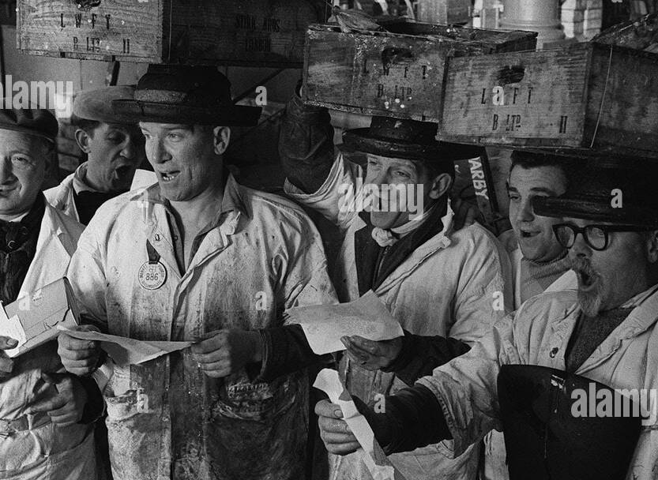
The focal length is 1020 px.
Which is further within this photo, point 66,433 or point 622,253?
point 66,433

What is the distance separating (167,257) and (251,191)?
1.35ft

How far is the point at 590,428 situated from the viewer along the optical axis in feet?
10.4

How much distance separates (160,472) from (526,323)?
60.3 inches

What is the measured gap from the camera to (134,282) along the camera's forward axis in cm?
385

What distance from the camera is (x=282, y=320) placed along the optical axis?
3.86 metres

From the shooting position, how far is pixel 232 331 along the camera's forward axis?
143 inches

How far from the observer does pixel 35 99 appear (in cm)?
385

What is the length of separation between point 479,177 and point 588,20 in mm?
7216

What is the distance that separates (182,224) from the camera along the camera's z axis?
385 centimetres

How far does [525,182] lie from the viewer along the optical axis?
11.3 ft

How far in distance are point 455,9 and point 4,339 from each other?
441cm

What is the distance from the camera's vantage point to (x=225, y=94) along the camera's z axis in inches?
152

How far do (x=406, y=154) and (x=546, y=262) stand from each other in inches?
25.2

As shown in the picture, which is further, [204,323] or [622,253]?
[204,323]

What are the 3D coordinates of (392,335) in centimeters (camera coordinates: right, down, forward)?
(22, 32, 348)

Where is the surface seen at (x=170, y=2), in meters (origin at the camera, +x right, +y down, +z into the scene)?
(-0.53, -0.79, 3.45)

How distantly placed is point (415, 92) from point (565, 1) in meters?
7.94

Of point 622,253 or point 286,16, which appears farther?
point 286,16

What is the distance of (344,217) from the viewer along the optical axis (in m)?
4.04

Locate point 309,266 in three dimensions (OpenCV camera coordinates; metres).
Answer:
(-0.07, 0.10, 3.88)
